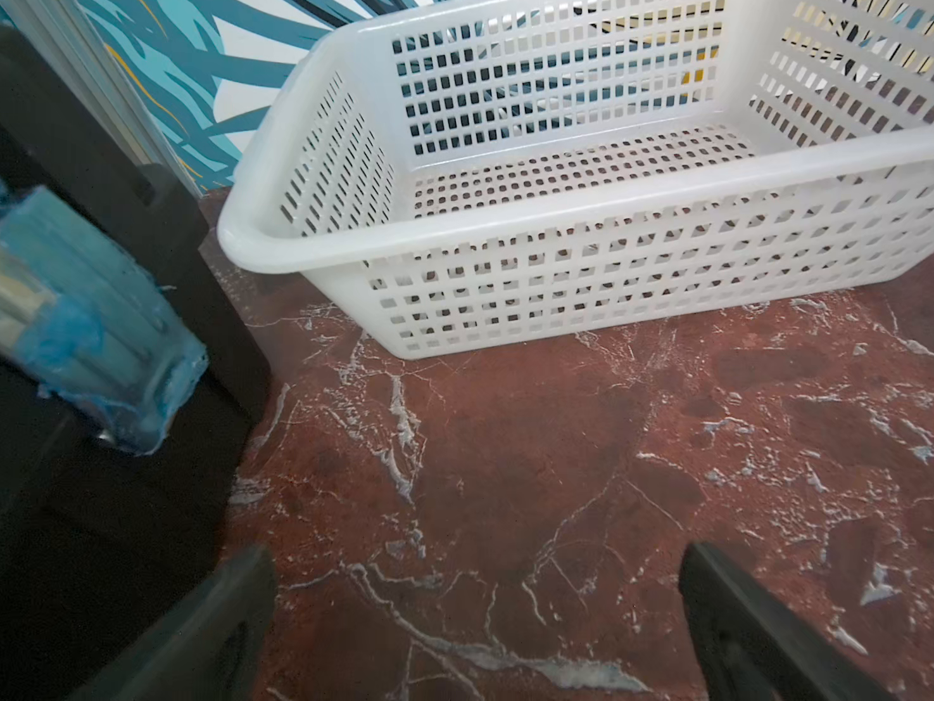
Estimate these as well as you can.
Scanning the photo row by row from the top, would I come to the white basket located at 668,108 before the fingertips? yes
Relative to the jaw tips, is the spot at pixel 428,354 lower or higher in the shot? higher
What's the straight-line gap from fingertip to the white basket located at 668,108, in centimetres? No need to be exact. approximately 38 centimetres
